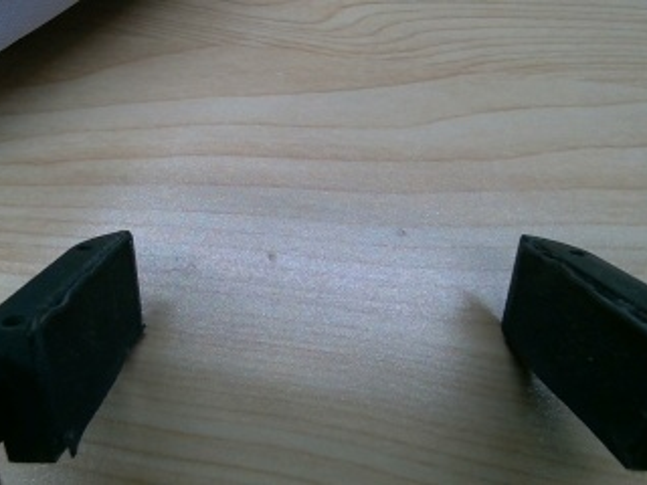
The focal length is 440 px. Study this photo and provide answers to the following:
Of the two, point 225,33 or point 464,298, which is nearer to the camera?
point 464,298

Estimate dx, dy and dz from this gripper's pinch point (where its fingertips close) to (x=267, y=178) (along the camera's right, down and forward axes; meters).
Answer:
(-0.014, -0.023, 0.004)

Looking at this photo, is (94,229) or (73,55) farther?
(73,55)

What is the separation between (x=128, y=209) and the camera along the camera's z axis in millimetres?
110

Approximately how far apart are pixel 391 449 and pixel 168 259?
0.214 ft

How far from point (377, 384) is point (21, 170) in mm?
108

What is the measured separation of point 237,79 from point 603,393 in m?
0.118

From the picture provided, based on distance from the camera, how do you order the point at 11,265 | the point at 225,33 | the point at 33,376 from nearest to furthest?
the point at 33,376
the point at 11,265
the point at 225,33

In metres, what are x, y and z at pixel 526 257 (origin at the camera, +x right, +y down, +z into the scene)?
(0.037, 0.003, 0.085)

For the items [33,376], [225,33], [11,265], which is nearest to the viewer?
[33,376]

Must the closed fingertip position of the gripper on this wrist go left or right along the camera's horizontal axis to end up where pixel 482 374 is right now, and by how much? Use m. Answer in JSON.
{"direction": "right", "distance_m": 0.036}

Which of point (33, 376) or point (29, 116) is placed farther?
point (29, 116)

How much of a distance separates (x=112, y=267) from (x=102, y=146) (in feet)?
0.189

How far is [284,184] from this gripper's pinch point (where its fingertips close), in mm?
24

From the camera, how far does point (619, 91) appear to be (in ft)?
0.463

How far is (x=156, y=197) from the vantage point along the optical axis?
0.112m

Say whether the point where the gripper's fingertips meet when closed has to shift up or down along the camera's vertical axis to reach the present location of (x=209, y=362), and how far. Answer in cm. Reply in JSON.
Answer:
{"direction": "down", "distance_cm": 2.0}

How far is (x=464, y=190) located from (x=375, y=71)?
0.158 feet

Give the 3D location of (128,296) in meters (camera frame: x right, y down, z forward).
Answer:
(-0.038, 0.010, 0.082)

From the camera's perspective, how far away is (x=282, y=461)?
87mm

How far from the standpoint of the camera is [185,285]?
102 mm

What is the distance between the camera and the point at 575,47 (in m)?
0.149

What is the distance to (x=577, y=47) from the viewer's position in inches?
5.88

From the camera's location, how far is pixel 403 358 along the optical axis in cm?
9.9

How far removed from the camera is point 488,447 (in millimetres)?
92

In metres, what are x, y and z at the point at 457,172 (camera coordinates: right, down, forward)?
(0.036, -0.019, 0.123)

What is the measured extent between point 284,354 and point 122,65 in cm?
10.3
